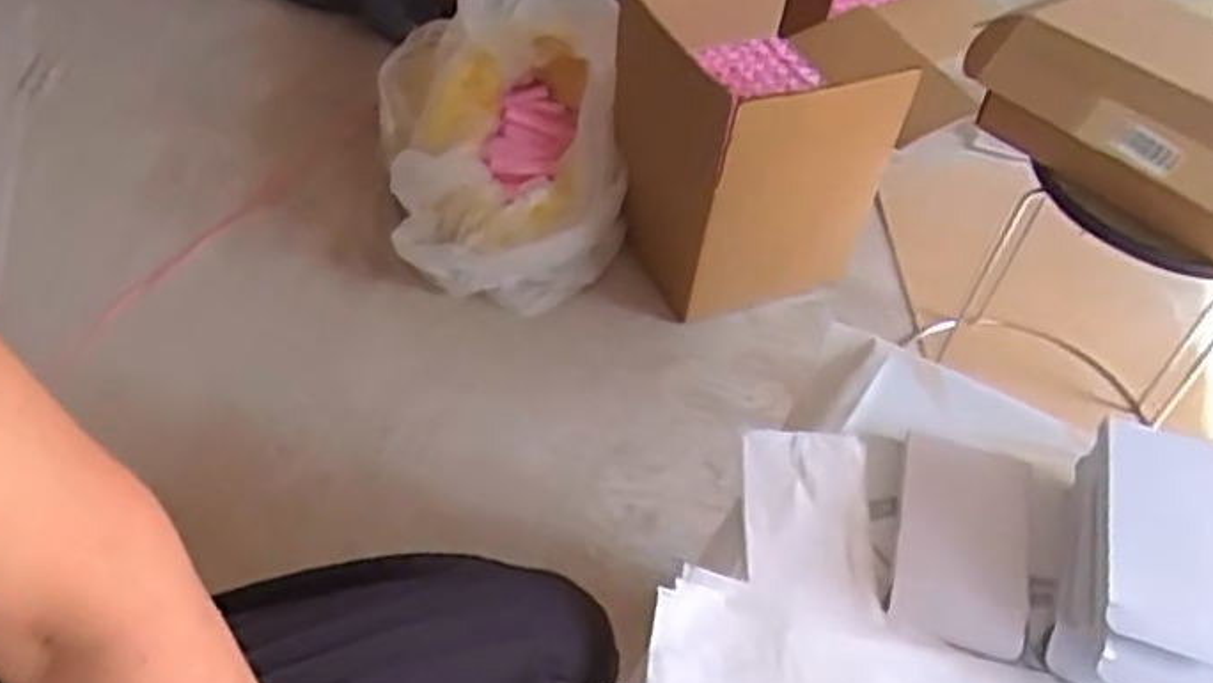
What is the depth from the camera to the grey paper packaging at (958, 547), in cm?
71.2
